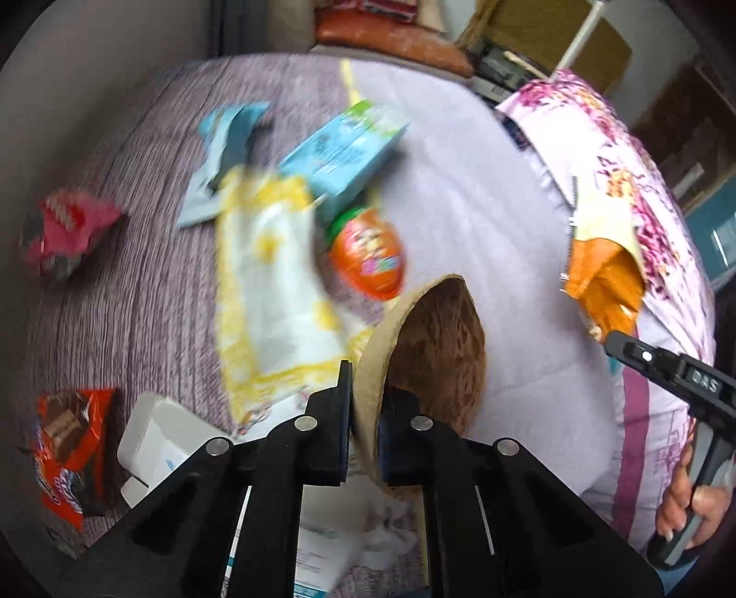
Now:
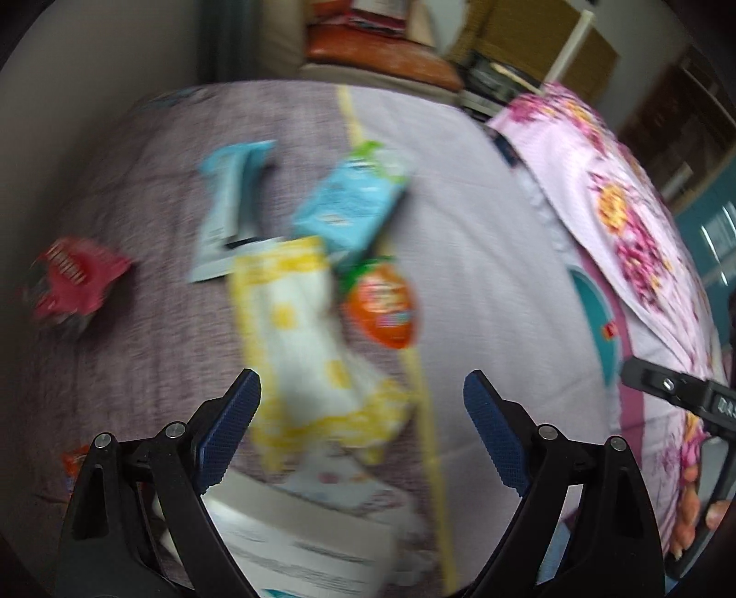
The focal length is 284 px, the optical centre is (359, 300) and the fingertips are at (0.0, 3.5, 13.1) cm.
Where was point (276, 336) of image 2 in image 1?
[253, 271]
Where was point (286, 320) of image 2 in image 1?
[265, 254]
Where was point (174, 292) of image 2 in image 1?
[160, 239]
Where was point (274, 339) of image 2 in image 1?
[251, 274]
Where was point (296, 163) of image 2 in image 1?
[290, 124]
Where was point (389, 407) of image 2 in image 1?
[365, 358]
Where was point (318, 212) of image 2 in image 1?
[305, 160]
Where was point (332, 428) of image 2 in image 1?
[303, 377]
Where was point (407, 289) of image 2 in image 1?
[394, 236]
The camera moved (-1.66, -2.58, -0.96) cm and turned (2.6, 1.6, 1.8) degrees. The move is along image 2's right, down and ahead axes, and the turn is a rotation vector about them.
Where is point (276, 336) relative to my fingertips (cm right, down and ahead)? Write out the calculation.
In image 1: (253, 271)
Lens distortion: small
Corrected for the turn = (253, 271) rotated by (-2.6, -1.6, -1.8) degrees = (244, 287)
Shift in y = 287 - 336 = -49 px
Pixels from centre = 287 - 300 = -13 px
Depth = (focal length × move down - pixels from centre × move ahead) / shift = (284 × (-2.58) - (-13) × (-0.96)) / (-49) = (-732.72 - 12.48) / (-49) = -745.2 / (-49) = 15.2 cm
Right of the camera ≈ -4.6 cm
Down from the camera ≈ 2.0 cm
Offset = (right, down, depth) - fingertips = (-4.6, 2.0, 15.2) - (0.0, 3.5, 13.1) = (-4.6, -1.5, 2.1) cm
Would closing now pinch that exact spot? no
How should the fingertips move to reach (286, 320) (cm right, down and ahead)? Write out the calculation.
In image 1: (265, 254)
Lens distortion: small
Corrected for the turn = (265, 254) rotated by (-2.6, -1.6, -1.8) degrees = (256, 270)
Shift in y = 270 - 320 = -50 px
Pixels from centre = 270 - 300 = -30 px
Depth = (focal length × move down - pixels from centre × move ahead) / shift = (284 × (-2.58) - (-30) × (-0.96)) / (-50) = (-732.72 - 28.8) / (-50) = -761.52 / (-50) = 15.2 cm
Right of the camera = (x - centre x) × depth / focal length = (286 - 359) × 15.2 / 284 = -3.9 cm
Down from the camera = (y - centre y) × depth / focal length = (320 - 300) × 15.2 / 284 = 1.1 cm
Offset = (right, down, depth) - fingertips = (-3.9, 1.1, 15.2) - (0.0, 3.5, 13.1) = (-3.9, -2.4, 2.1) cm
Would closing now pinch that exact spot? no
